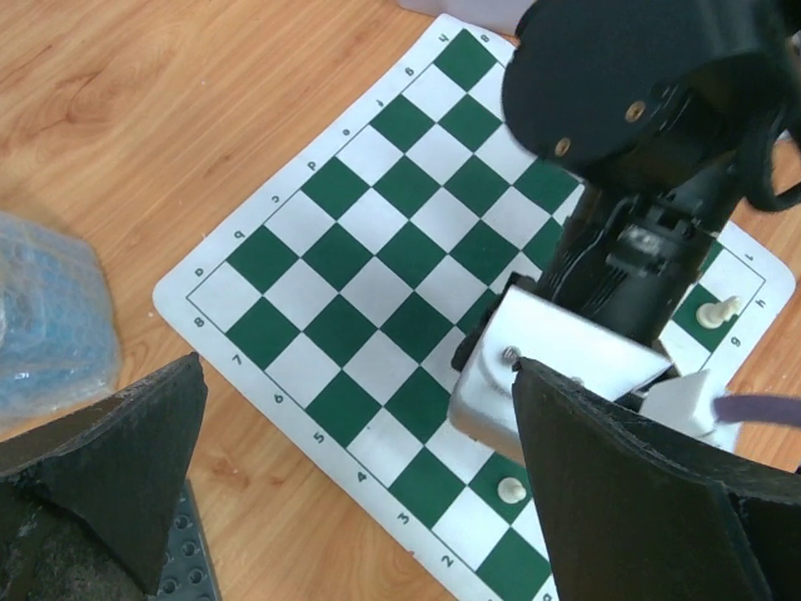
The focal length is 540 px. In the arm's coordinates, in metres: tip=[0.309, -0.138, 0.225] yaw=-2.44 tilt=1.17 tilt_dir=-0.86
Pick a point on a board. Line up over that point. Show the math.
Board: pixel (326, 297)
Spot straight below the gripper: (356, 423)
Gap right in the picture ≈ -0.023 m
Gap up in the picture ≈ 0.085 m
Picture right, in the arm's axes = (cos(yaw), sin(yaw)) = (cos(-2.44), sin(-2.44)) = (-0.764, -0.645)
Picture up, in the arm's axes = (-sin(yaw), cos(yaw)) = (0.645, -0.764)
Move = gap right * picture right + gap up * picture up = -0.023 * (-0.764, -0.645) + 0.085 * (0.645, -0.764) = (0.072, -0.050) m
New position = tip + move = (0.309, -0.138) + (0.072, -0.050) = (0.381, -0.188) m
Length of the move = sqrt(0.072^2 + (-0.050)^2) = 0.088 m
Already lined up (within 0.02 m)? 0.088 >= 0.02, so no
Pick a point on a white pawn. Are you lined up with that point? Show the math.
White pawn: pixel (717, 313)
Spot straight below the gripper: (356, 423)
Gap right in the picture ≈ 0.252 m
Gap up in the picture ≈ 0.079 m
Picture right, in the arm's axes = (cos(yaw), sin(yaw)) = (cos(-2.44), sin(-2.44)) = (-0.764, -0.645)
Picture up, in the arm's axes = (-sin(yaw), cos(yaw)) = (0.645, -0.764)
Move = gap right * picture right + gap up * picture up = 0.252 * (-0.764, -0.645) + 0.079 * (0.645, -0.764) = (-0.142, -0.223) m
New position = tip + move = (0.309, -0.138) + (-0.142, -0.223) = (0.167, -0.361) m
Length of the move = sqrt((-0.142)^2 + (-0.223)^2) = 0.264 m
Lined up (within 0.02 m)? 0.264 >= 0.02, so no
